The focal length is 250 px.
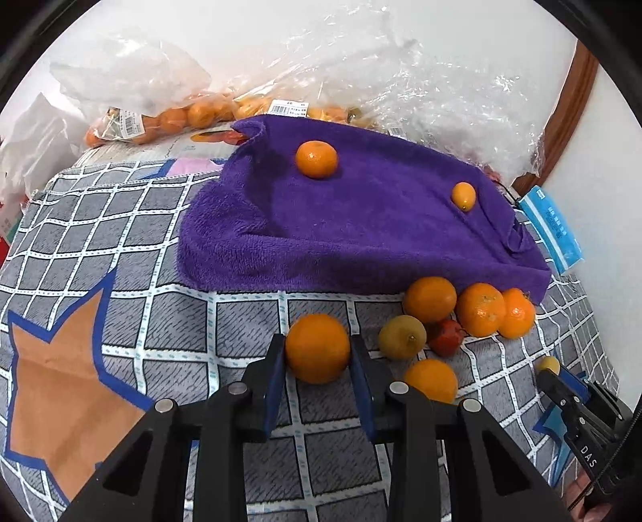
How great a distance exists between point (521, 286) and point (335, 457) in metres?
0.222

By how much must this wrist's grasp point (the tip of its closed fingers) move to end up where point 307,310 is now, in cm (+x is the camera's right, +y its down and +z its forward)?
(-0.5, -1.6, 1.3)

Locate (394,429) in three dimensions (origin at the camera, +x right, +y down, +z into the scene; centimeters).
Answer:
(2.3, 4.5, 6.2)

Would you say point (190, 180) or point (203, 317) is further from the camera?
point (190, 180)

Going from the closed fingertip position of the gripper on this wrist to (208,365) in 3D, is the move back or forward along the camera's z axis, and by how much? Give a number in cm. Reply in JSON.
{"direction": "back", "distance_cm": 2.0}

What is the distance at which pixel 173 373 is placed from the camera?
0.102 m

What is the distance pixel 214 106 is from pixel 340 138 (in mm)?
197

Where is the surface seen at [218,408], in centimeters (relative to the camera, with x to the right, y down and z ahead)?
(-3.0, 3.9, 6.3)

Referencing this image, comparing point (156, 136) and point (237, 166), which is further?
point (156, 136)

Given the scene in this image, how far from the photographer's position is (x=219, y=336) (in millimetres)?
124

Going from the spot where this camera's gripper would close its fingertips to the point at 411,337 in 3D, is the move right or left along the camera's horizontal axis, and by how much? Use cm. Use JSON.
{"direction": "right", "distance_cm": 5.2}

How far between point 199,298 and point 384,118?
1.061 ft

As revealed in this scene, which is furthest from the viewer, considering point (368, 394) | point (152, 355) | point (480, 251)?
point (480, 251)

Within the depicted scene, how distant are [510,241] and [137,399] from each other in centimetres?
37.5

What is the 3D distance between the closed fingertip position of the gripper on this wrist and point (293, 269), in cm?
4.2

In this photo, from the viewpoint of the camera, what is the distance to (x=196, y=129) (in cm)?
25.9

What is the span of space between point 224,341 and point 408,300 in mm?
112

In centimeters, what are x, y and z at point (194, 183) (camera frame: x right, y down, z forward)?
(-11.0, -8.6, 19.0)

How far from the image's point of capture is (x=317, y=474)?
90mm

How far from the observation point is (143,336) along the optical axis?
10.7cm

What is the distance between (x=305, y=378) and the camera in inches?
4.13

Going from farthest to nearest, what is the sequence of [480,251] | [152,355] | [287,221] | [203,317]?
[480,251], [287,221], [203,317], [152,355]

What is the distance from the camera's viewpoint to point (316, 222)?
0.612ft

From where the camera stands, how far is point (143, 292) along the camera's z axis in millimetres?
123

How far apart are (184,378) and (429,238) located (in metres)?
0.218

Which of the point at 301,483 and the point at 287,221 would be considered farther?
the point at 287,221

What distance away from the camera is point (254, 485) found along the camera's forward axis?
8.0 centimetres
